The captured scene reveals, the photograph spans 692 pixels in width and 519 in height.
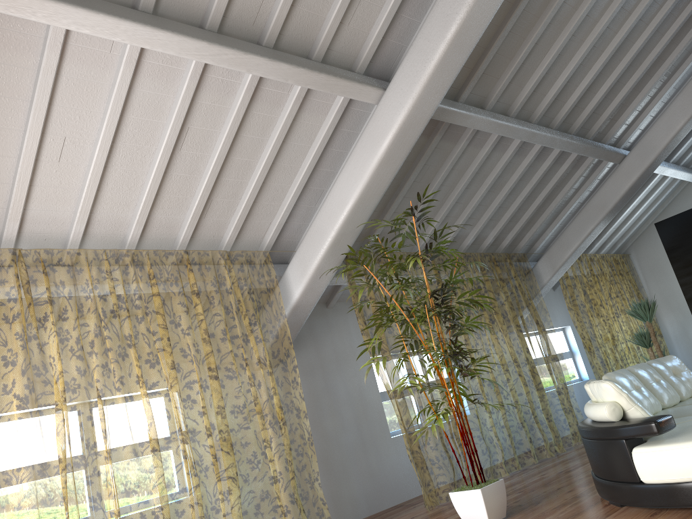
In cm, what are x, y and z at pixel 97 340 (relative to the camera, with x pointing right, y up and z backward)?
(-442, -145, -1066)

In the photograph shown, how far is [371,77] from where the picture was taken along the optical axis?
4792 millimetres

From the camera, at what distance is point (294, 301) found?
214 inches

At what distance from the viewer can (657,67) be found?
6955mm

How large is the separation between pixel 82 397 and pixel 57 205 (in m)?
7.20

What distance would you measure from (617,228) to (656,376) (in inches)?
204

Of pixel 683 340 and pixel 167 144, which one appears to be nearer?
pixel 167 144

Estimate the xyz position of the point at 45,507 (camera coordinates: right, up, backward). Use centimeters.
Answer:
(-488, -404, -975)

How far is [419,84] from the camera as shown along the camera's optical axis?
432 cm

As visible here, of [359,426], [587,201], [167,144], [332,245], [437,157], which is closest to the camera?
[167,144]

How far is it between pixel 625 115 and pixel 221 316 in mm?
7034

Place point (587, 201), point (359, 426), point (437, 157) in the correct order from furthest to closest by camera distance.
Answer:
point (587, 201) → point (359, 426) → point (437, 157)

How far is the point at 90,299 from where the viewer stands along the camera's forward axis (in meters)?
10.5

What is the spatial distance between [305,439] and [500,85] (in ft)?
20.6

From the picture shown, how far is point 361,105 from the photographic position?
4.96 meters

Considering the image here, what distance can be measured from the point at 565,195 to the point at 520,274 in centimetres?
455

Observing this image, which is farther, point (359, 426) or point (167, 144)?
point (359, 426)

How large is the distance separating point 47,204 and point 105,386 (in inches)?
258

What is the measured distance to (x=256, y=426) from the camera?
9827 millimetres

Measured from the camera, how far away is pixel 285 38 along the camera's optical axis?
4137mm

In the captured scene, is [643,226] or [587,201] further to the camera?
[643,226]

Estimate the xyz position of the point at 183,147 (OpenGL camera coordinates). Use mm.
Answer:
(-1176, 809, -4337)

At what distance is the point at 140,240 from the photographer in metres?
4.75
